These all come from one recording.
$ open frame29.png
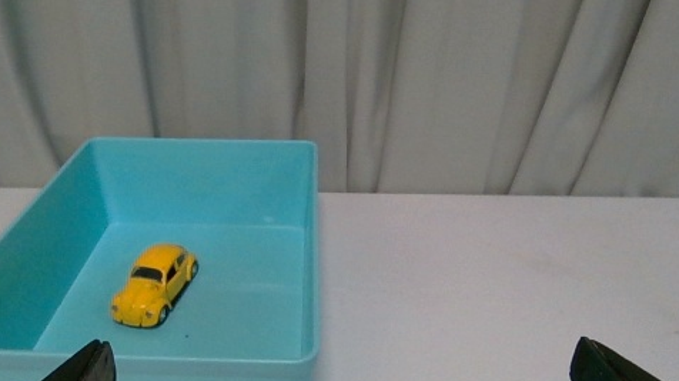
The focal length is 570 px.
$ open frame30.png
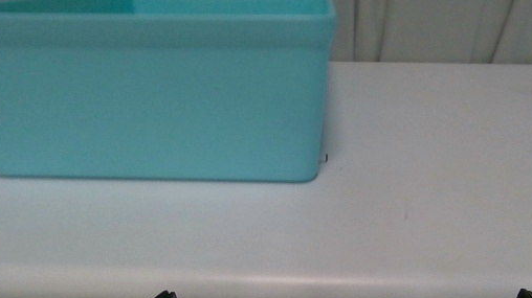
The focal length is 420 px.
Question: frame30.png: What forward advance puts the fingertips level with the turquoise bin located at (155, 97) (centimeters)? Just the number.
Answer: 19.8

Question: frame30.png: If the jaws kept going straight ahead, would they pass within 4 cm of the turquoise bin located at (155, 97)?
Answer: No.

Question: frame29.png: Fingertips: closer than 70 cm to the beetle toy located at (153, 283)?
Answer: Yes.

